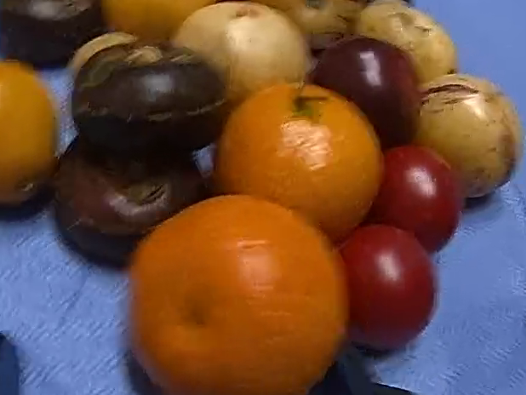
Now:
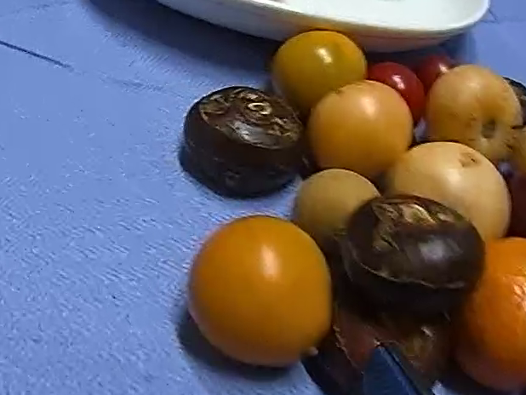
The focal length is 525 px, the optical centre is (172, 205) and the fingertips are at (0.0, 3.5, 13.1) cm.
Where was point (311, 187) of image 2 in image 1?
[83, 48]
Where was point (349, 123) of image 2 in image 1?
out of view
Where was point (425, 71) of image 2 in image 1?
out of view
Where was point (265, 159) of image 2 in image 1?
[51, 29]
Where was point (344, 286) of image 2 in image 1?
[79, 132]
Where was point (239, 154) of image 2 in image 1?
[23, 26]
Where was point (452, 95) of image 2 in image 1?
out of view
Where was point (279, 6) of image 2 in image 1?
out of view
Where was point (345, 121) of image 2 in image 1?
out of view
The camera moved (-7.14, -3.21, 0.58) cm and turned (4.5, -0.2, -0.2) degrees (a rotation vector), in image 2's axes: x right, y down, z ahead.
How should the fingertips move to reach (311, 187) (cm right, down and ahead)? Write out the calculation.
Same point in image 1: (83, 48)
Lens distortion: small
With the camera's turn undone = (83, 48) rotated by (-4.5, 0.2, 0.2) degrees = (87, 92)
Parallax in x = 87 - 311 = -224 px
Pixels from centre = 87 - 172 = -85 px
Depth = (focal length * move right - pixels from centre * move ahead) / parallax = (525 * (-7.14) - (-85) * 0.58) / (-224) = (-3748.5 - (-49.3)) / (-224) = -3699.2 / (-224) = 16.5 cm
Right of the camera = (x - centre x) * depth / focal length = (311 - 172) * 16.5 / 525 = 4.4 cm
Down from the camera = (y - centre y) * depth / focal length = (187 - 205) * 16.5 / 525 = -0.6 cm
From the fingertips = (right, down, depth) - fingertips = (4.4, -0.6, 16.5) - (0.0, 3.5, 13.1) = (4.4, -4.1, 3.4) cm
Is that point where the fingertips would close? no
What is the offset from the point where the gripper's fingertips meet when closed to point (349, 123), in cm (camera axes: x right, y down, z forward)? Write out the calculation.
Same point in image 1: out of view, so can't triangulate
Estimated depth ~ 16.5 cm
Right of the camera ~ 5.9 cm
Down from the camera ~ -2.7 cm
From the fingertips = (right, down, depth) - fingertips = (5.9, -2.7, 16.5) - (0.0, 3.5, 13.1) = (5.9, -6.2, 3.4) cm
Is that point where the fingertips would close? no
